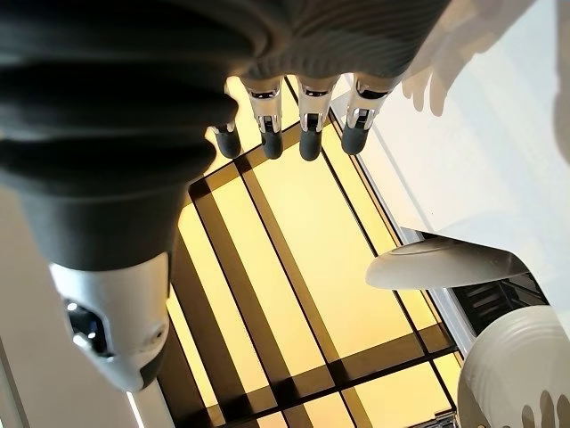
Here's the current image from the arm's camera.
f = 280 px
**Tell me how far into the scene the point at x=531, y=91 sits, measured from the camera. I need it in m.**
It's about 0.093 m away.

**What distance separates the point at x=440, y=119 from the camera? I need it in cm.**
Its depth is about 16.1 cm.

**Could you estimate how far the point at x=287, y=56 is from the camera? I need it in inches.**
The point at x=287, y=56 sits about 3.2 in away.

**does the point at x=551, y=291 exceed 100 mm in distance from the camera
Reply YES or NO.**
YES

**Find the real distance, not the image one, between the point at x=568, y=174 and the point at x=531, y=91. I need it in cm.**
Best guess: 3.1 cm.

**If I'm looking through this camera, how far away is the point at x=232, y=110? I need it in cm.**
6.7 cm.

